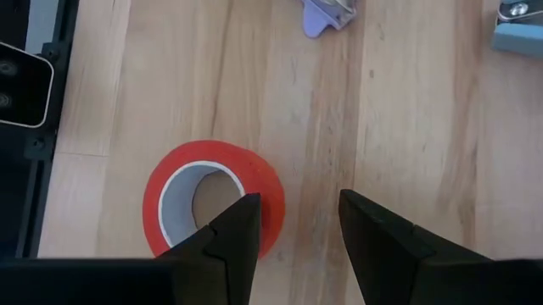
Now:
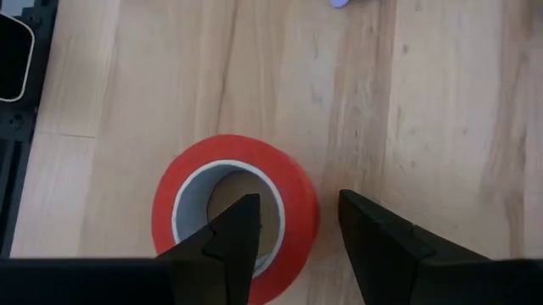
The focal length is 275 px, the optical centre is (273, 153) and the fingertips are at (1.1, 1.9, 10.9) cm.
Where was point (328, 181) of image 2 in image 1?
[306, 192]
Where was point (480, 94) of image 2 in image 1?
[437, 114]
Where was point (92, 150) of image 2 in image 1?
[104, 167]
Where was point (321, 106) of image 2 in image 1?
[299, 125]
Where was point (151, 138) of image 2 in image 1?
[154, 155]
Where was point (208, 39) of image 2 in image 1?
[201, 68]
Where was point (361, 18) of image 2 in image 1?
[332, 47]
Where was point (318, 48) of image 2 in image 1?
[296, 75]
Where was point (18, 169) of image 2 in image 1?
[41, 184]
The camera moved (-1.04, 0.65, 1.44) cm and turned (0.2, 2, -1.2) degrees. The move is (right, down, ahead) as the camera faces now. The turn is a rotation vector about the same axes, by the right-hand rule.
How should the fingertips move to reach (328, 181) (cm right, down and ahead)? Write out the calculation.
In image 1: (306, 192)
Lens distortion: small
Without the rotation = (306, 192) rotated by (-0.2, -2, 1.2) degrees = (295, 193)
Disparity in x = 295 − 328 = -33 px
Pixels from centre = 295 − 273 = 22 px
Depth = (focal length × move right − pixels from centre × move ahead) / disparity = (275 × (-1.04) − 22 × 1.44) / (-33) = (-286 − 31.68) / (-33) = -317.68 / (-33) = 9.6 cm
Right of the camera = (x − centre x) × depth / focal length = (328 − 273) × 9.6 / 275 = 1.9 cm
Down from the camera = (y − centre y) × depth / focal length = (181 − 153) × 9.6 / 275 = 1.0 cm
From the fingertips = (right, down, depth) − fingertips = (1.9, 1.0, 9.6) − (1.1, 1.9, 10.9) = (0.8, -0.9, -1.3) cm
If I closed now, would that point be between the fingertips? maybe
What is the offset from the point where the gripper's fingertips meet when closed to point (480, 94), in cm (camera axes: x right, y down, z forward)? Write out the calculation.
In image 1: (437, 114)
Lens distortion: small
Without the rotation = (437, 114) rotated by (-0.2, -2, 1.2) degrees = (425, 119)
Disparity in x = 425 − 480 = -55 px
Pixels from centre = 425 − 273 = 152 px
Depth = (focal length × move right − pixels from centre × move ahead) / disparity = (275 × (-1.04) − 152 × 1.44) / (-55) = (-286 − 218.88) / (-55) = -504.88 / (-55) = 9.2 cm
Right of the camera = (x − centre x) × depth / focal length = (480 − 273) × 9.2 / 275 = 6.9 cm
Down from the camera = (y − centre y) × depth / focal length = (94 − 153) × 9.2 / 275 = -2.0 cm
From the fingertips = (right, down, depth) − fingertips = (6.9, -2.0, 9.2) − (1.1, 1.9, 10.9) = (5.8, -3.9, -1.7) cm
If I closed now, would that point be between the fingertips? no
